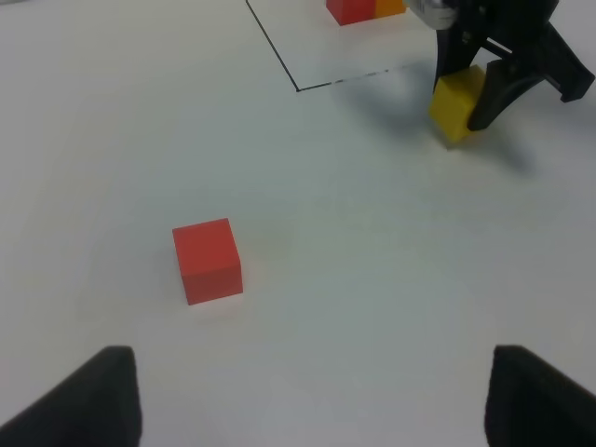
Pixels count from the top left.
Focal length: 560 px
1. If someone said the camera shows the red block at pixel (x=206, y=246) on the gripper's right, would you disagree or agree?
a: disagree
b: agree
a
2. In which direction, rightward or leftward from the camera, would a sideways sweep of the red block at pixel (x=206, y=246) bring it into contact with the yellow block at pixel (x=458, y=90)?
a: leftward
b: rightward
b
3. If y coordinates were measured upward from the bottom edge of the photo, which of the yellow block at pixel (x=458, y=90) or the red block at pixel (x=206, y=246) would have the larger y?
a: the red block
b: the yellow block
b
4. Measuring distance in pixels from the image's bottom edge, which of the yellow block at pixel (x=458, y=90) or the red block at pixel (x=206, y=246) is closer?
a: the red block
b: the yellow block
a
